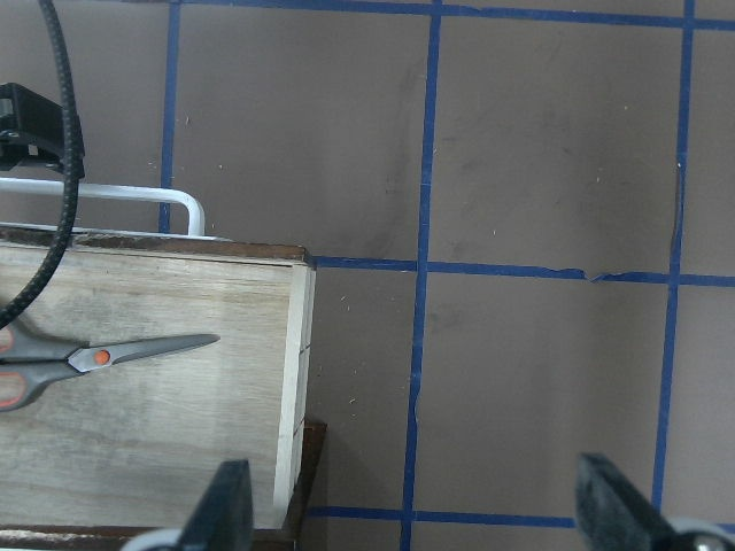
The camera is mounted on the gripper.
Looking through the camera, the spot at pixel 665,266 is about 50.5 cm away.
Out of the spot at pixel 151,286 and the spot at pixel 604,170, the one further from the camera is the spot at pixel 604,170.
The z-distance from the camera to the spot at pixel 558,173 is 50.1 cm.
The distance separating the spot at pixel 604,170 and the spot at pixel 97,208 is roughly 47.9 cm.
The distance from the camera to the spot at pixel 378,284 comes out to 50.4 cm.
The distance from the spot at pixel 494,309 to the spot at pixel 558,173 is 14.1 cm.
